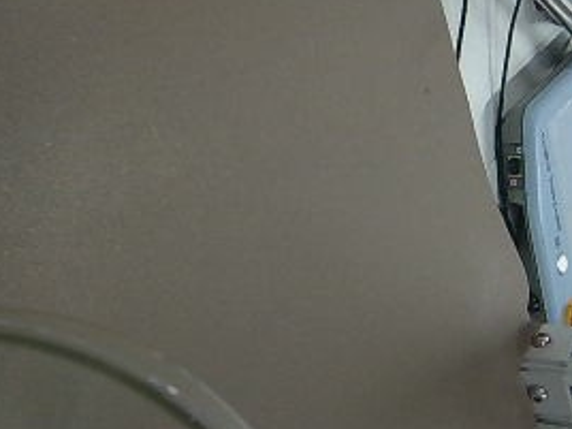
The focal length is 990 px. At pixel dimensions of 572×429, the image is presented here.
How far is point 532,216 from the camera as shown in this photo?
69.0 cm

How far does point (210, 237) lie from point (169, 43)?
60 millimetres

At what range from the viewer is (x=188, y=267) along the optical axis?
0.962ft

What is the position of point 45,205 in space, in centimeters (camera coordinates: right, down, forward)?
(-6.0, -0.2, 24.6)

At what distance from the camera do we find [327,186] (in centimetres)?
35.8

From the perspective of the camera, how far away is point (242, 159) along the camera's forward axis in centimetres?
31.5

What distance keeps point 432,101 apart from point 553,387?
0.503 ft

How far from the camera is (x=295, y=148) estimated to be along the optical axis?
1.113 ft

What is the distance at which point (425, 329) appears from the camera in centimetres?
42.5

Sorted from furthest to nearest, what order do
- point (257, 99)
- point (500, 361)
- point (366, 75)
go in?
point (500, 361) → point (366, 75) → point (257, 99)

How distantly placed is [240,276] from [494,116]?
1.435ft

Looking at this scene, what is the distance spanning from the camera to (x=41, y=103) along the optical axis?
0.244 metres

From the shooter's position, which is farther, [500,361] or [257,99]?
[500,361]

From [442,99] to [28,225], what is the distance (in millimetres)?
243

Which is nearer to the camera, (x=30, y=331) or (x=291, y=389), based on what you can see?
(x=30, y=331)

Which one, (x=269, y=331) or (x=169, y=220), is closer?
(x=169, y=220)

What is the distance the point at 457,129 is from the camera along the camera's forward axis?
0.451 m

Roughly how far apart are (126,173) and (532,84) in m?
0.553

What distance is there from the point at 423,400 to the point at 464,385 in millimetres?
40

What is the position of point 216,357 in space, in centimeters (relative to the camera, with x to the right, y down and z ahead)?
(-2.1, 4.3, 30.4)

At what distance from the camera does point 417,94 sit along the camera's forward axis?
416 mm

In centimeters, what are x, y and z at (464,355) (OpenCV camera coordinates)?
(8.0, 6.3, 45.6)

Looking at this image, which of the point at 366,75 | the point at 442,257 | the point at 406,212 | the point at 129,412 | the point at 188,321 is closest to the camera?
the point at 129,412
